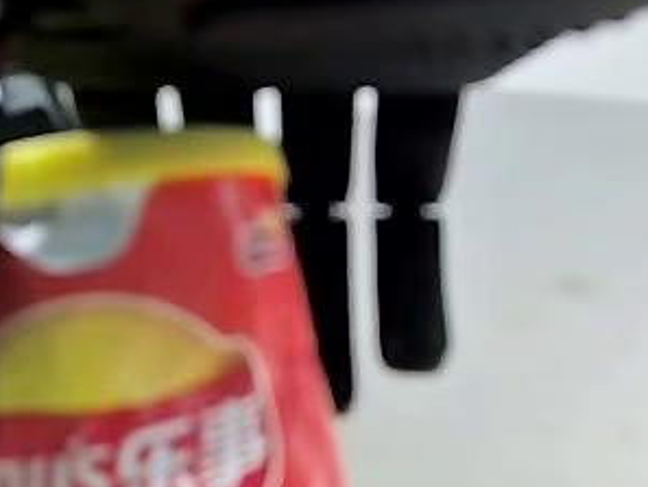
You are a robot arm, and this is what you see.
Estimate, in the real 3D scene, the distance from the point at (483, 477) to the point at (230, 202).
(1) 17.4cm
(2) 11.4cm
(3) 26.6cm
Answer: (3)
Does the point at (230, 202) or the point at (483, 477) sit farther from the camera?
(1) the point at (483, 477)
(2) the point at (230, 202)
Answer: (1)
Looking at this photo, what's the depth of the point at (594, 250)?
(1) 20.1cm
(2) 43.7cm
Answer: (2)
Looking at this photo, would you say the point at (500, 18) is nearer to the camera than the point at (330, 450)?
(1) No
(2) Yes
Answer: (2)
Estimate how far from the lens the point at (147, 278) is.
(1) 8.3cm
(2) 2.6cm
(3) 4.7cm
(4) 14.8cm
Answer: (1)
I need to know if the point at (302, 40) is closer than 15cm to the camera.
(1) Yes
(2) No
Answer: (1)
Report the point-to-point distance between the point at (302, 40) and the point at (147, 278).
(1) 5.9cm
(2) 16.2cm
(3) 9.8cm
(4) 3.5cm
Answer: (4)
